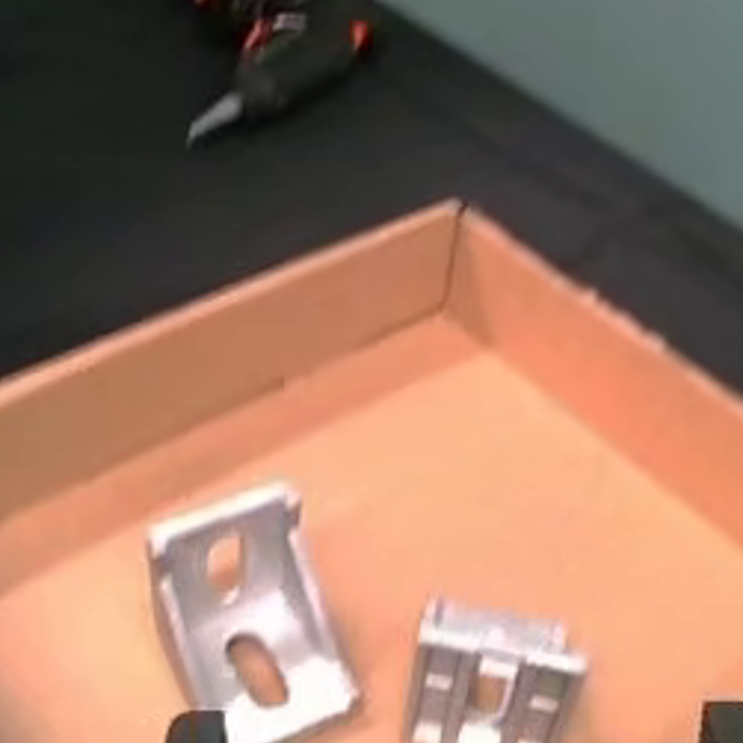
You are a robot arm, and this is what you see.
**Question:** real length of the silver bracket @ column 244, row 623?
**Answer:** Roughly 5.5cm.

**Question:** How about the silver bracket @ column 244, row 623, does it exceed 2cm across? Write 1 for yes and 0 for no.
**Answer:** 1

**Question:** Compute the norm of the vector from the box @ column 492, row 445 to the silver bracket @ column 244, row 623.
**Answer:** Straight line: 10.4cm.

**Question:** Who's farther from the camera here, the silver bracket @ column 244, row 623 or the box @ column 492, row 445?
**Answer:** It would be the box.

